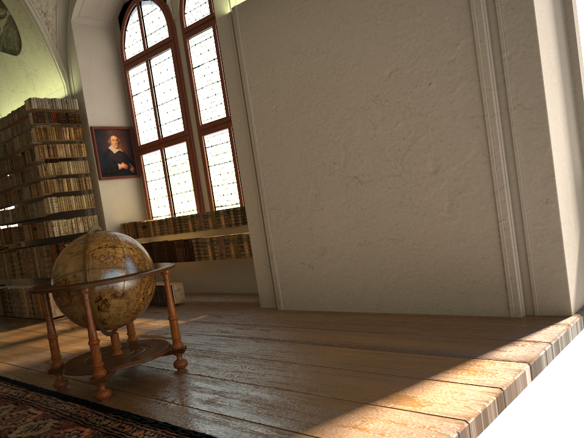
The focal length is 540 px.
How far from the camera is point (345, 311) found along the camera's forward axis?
21.1 ft

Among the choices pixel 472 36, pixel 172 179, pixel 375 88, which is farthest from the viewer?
pixel 172 179

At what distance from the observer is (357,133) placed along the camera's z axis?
6003 mm

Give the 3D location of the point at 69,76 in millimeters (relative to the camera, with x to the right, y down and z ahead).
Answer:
(-4194, -2683, 10271)

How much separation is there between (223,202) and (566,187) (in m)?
5.55

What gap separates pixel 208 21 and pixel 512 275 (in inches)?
247

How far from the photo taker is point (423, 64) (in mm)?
5382

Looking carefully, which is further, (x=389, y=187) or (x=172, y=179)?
(x=172, y=179)

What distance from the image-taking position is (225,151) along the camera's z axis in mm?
8959

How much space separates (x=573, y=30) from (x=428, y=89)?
5.03 ft

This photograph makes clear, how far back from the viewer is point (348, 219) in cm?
623

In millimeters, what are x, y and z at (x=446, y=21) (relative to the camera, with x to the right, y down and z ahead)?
(1468, -1882, 5179)

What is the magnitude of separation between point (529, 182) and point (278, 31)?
11.3ft

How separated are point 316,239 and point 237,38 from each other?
2825 millimetres

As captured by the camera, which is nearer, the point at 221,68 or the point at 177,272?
the point at 221,68

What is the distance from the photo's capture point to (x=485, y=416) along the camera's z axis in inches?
126

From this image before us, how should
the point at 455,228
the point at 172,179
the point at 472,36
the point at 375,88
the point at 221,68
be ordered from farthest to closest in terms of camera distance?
the point at 172,179 > the point at 221,68 > the point at 375,88 > the point at 455,228 > the point at 472,36

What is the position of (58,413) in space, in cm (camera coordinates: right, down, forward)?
(-182, 152, 418)

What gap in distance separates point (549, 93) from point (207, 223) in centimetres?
529

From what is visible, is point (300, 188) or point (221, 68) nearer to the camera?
point (300, 188)

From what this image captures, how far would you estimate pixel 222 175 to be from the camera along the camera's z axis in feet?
29.8

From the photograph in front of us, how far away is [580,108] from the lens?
5401mm

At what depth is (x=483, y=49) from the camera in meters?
4.98
